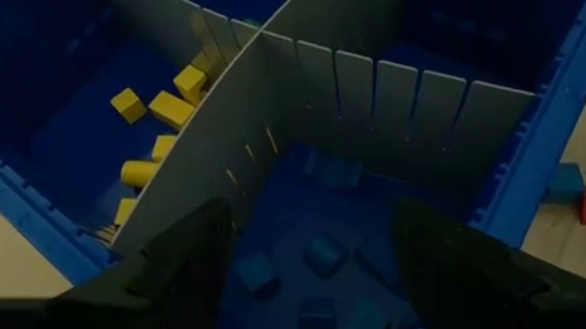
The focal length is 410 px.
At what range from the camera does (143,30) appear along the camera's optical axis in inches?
20.69

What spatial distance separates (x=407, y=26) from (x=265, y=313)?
1.202 feet

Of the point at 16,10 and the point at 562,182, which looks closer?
the point at 562,182

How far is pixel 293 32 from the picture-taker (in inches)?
13.90

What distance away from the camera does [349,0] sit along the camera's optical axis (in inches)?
15.62

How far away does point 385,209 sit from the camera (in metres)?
0.42

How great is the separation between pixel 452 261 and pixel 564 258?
1.245 ft

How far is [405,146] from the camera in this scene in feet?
1.22

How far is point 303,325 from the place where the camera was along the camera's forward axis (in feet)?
1.25

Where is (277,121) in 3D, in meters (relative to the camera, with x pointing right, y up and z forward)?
(-0.016, 0.045, 0.417)

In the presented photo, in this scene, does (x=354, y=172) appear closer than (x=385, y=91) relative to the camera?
No

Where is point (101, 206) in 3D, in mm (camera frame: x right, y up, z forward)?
(-232, -51, 482)

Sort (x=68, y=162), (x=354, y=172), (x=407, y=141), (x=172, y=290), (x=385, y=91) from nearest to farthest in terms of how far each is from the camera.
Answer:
1. (x=172, y=290)
2. (x=385, y=91)
3. (x=407, y=141)
4. (x=354, y=172)
5. (x=68, y=162)

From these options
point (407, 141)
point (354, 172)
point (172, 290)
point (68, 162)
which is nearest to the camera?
point (172, 290)

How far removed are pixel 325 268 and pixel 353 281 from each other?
0.03 meters

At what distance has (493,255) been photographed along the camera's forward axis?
0.07 metres

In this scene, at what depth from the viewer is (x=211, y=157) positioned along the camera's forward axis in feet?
1.08

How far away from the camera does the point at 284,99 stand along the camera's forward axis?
38.9 centimetres

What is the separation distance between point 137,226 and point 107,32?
402mm

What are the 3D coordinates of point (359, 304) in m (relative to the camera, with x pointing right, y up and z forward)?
(0.061, -0.129, 0.385)

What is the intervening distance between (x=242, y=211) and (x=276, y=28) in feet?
0.62

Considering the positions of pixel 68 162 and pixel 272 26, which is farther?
pixel 68 162

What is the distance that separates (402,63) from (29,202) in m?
0.42
